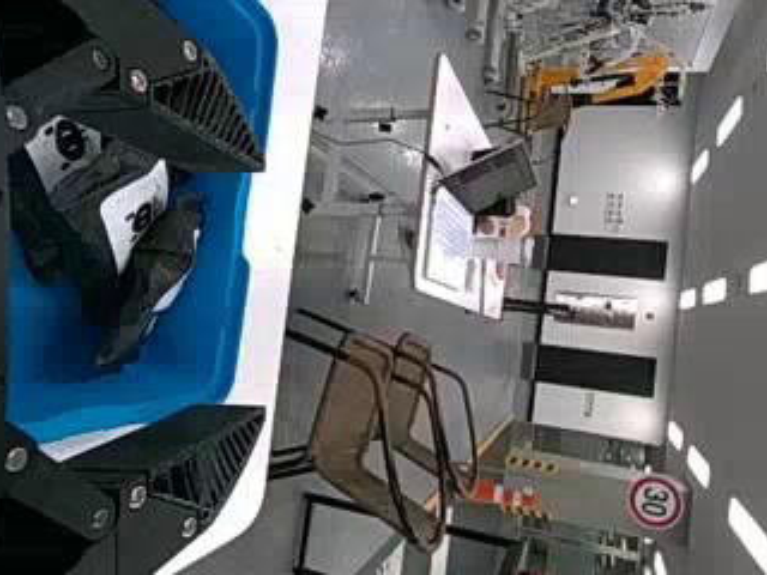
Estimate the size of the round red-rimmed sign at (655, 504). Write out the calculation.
Physical size ≈ 45.5 cm
Endpoints: (629, 504), (684, 504)
Size in pixels = 684 - 629 = 55 px
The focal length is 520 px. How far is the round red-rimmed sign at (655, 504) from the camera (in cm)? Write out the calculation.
Depth = focal length × physical size / size in pixels = 520 × 45.5 / 55 = 430.2 cm
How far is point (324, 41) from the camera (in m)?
2.110
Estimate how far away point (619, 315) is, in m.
8.743
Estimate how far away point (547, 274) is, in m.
8.964
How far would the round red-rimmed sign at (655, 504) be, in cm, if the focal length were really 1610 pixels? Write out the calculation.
Depth = focal length × physical size / size in pixels = 1610 × 45.5 / 55 = 1331.9 cm
